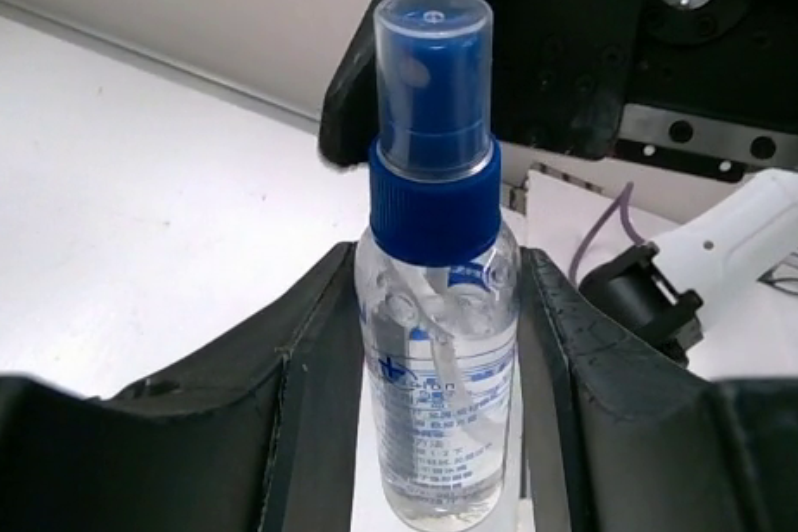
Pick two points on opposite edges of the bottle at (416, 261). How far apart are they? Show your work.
Actual size: about 3.0 cm
Edges: (354, 261), (519, 261)
Apparent size = 519 - 354 = 165 px
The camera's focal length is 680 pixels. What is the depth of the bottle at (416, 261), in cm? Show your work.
Distance from the camera = focal length * actual size / apparent size = 680 * 3.0 / 165 = 12.4 cm
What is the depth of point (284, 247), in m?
0.558
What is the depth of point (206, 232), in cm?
53.7
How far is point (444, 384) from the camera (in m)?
0.129
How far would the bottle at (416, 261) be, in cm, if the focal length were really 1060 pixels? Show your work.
Distance from the camera = focal length * actual size / apparent size = 1060 * 3.0 / 165 = 19.3 cm
